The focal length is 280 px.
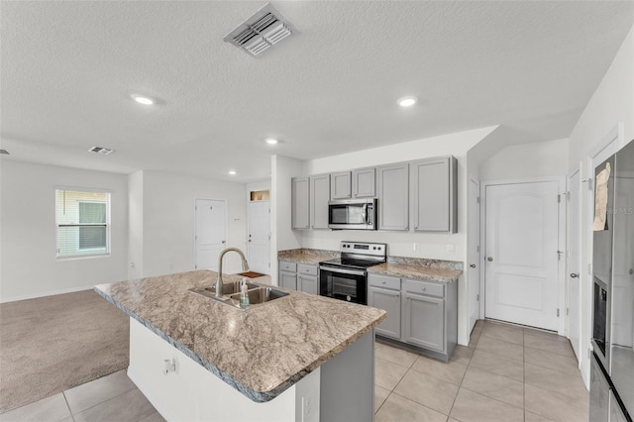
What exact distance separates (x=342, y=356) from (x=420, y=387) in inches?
57.7

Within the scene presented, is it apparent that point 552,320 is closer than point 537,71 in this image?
No

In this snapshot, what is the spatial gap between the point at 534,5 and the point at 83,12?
2195 millimetres

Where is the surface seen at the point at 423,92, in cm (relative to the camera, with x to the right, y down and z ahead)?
(86, -96, 227)

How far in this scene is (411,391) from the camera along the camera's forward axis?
2.43 metres

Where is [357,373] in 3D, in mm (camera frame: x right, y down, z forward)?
(234, 951, 1635)

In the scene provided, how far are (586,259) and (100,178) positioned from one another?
7.82m

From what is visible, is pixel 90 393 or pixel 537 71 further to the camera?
pixel 90 393

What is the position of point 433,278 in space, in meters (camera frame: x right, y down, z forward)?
(1.22, 0.71, 2.92)

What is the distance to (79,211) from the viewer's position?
5.70 meters

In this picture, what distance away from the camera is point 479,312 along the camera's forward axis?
406 centimetres

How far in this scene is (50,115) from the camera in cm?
275

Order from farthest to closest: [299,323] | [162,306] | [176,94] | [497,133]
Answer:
[497,133]
[176,94]
[162,306]
[299,323]

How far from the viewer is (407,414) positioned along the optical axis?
2143mm

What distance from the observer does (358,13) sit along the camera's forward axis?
1.40m

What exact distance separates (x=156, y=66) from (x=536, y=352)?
4.48 metres

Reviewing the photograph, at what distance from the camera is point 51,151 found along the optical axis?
4.16 m

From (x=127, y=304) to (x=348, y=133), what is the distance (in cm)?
270

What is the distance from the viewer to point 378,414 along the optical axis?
7.02 ft

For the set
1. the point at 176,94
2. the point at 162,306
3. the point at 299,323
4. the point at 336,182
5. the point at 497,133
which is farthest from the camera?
the point at 336,182

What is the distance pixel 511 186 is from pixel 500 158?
415mm

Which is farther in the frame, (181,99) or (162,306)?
(181,99)

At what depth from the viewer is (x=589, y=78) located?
2.01 metres
